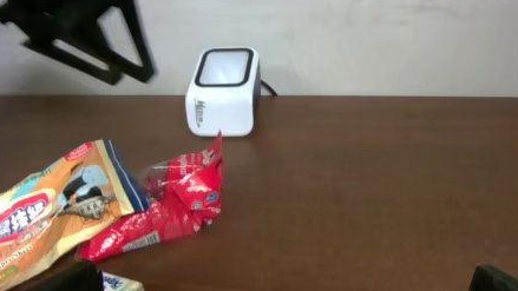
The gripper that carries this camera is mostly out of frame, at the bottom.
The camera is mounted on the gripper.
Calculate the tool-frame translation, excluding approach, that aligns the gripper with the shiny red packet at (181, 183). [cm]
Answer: Left by 9.4cm and down by 10.7cm
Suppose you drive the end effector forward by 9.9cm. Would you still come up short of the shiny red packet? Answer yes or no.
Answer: Yes
